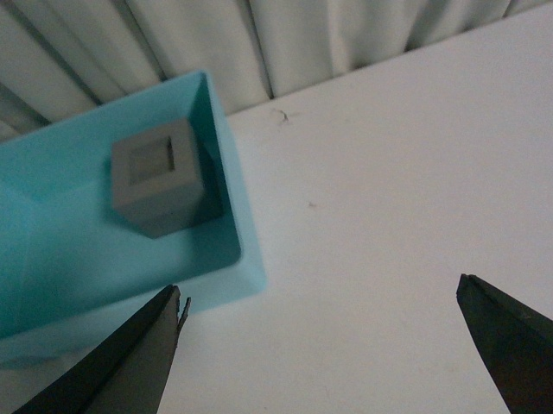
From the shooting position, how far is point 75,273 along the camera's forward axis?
418 millimetres

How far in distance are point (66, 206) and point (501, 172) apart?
54.2 cm

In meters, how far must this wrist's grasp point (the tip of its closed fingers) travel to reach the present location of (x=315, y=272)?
0.259

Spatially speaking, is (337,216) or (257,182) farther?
(257,182)

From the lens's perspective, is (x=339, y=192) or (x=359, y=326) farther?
(x=339, y=192)

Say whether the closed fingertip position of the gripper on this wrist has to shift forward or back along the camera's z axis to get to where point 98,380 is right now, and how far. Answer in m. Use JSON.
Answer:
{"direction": "back", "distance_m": 0.036}

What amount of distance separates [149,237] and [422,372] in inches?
12.80

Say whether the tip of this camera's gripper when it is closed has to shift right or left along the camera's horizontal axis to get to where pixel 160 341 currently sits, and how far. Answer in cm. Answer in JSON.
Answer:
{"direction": "left", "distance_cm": 3.7}

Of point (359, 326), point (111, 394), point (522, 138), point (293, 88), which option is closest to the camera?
point (111, 394)

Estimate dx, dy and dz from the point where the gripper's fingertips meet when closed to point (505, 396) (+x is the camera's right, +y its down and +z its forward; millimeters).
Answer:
(49, 24, -16)

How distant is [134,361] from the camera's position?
74 mm

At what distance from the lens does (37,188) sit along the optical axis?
46.4 cm

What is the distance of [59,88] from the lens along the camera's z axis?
1.240ft

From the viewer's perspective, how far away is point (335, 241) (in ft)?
1.197

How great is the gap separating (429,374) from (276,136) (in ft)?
1.024

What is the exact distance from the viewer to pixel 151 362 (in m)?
0.082

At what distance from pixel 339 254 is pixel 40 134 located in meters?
0.367

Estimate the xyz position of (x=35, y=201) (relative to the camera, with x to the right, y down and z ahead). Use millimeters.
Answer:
(-340, -14, 481)

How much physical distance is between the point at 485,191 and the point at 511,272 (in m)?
0.086

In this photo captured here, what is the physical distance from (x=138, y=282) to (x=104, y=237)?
8.8cm

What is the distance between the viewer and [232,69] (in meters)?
0.419

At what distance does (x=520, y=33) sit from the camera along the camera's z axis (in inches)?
17.12

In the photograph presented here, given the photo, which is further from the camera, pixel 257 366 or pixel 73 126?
pixel 73 126

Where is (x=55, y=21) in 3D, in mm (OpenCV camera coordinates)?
(-202, -174, 312)

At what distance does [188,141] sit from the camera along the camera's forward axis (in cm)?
35.5

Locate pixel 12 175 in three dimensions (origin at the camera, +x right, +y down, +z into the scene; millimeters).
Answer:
(-339, -46, 437)

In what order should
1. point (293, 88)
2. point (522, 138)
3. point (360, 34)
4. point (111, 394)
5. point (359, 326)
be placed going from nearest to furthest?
1. point (111, 394)
2. point (359, 326)
3. point (522, 138)
4. point (360, 34)
5. point (293, 88)
